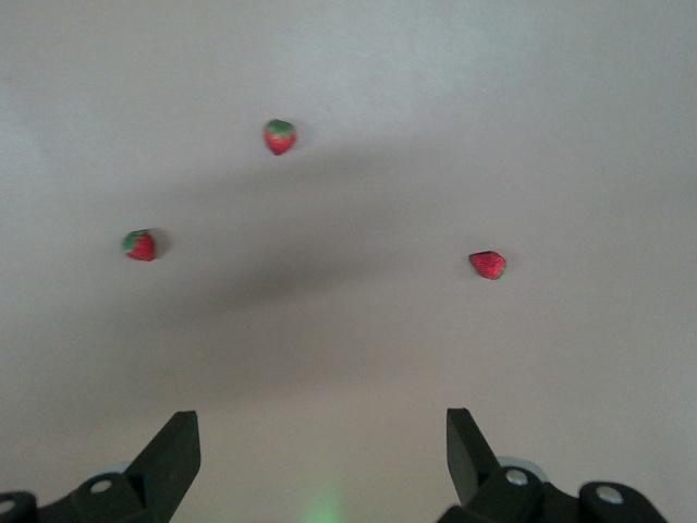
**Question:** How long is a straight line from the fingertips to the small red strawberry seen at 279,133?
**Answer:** Around 12.9 inches

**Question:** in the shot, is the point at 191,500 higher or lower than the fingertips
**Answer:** Lower

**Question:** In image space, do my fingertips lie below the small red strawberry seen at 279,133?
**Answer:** Yes

